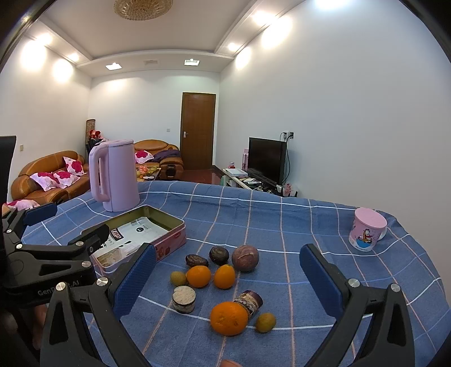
Looking at the purple-brown fruit located at (245, 258) and the pink kettle located at (112, 159), the one that is larger in real life is the pink kettle.
Which way the pink kettle located at (112, 159) moves to reach the dark brown round fruit located at (218, 254), left or right in the image: right.
To reach the pink kettle located at (112, 159), the big orange located at (227, 316) would have to move horizontally in the image, toward the left.
Pushing the big orange located at (227, 316) to the purple-brown fruit located at (245, 258) moves it, in depth from the camera, farther
To reach the purple-brown fruit located at (245, 258), the pink kettle located at (112, 159) would have to move horizontally in the image, toward the right.
